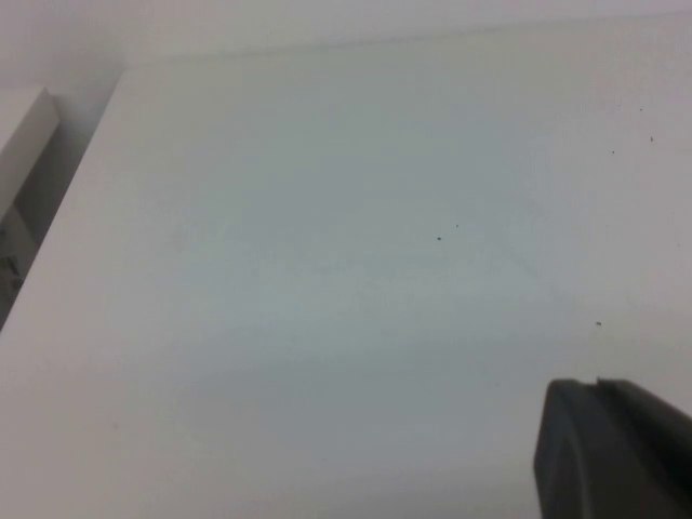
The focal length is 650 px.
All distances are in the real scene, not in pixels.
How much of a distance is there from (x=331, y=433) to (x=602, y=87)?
13.61 inches

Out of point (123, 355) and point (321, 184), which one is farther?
point (321, 184)

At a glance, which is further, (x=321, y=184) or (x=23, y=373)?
(x=321, y=184)

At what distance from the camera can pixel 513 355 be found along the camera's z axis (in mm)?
294

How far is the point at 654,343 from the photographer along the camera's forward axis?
294 mm

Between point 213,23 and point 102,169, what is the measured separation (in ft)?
0.597

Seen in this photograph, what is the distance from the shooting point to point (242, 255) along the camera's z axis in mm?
359

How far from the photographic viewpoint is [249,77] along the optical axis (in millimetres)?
527

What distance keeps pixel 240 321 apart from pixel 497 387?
12.5 cm

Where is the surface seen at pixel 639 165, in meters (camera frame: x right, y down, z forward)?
(0.181, -0.062, 0.398)

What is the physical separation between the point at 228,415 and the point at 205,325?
0.057 meters

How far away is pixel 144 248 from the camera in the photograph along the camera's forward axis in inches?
14.56

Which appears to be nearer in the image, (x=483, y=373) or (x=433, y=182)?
(x=483, y=373)

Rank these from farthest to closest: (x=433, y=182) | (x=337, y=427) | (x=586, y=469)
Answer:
(x=433, y=182) → (x=337, y=427) → (x=586, y=469)

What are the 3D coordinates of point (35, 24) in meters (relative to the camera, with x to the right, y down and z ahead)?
(-0.247, -0.199, 0.537)

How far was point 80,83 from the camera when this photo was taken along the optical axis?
22.52 inches

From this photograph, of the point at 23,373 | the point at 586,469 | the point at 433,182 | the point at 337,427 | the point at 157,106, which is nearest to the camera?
the point at 586,469

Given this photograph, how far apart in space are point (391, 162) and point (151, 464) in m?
0.239

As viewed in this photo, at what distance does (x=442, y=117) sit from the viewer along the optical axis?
1.503ft

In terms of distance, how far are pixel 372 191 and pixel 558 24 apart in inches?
11.28

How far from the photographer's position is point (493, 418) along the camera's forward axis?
269mm

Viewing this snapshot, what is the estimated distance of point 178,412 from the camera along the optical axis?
0.925ft

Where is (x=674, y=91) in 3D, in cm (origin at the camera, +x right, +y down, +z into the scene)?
(23.5, -12.4, 46.4)
